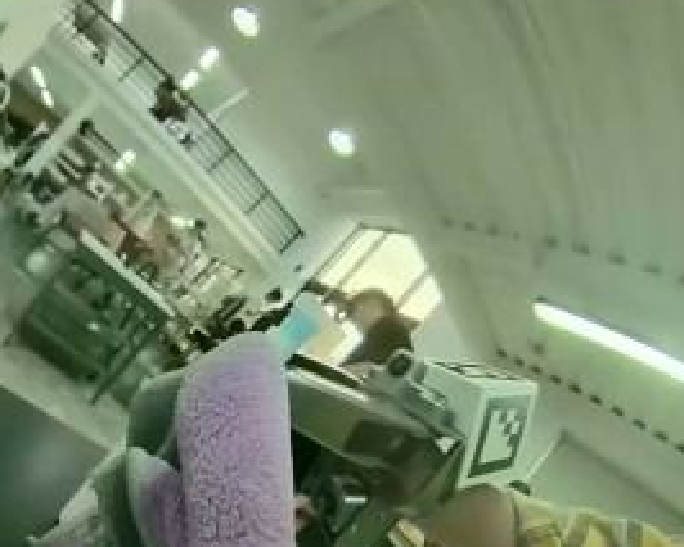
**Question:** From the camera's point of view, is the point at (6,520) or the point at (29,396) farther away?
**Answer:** point at (29,396)

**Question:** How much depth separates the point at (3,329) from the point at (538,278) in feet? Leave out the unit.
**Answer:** 4.9

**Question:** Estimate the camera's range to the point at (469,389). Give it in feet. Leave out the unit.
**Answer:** 0.8

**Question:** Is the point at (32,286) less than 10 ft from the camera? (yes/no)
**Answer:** Yes.

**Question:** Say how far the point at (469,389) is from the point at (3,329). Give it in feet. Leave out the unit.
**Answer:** 8.1

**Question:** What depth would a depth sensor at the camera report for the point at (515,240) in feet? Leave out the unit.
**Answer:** 10.5

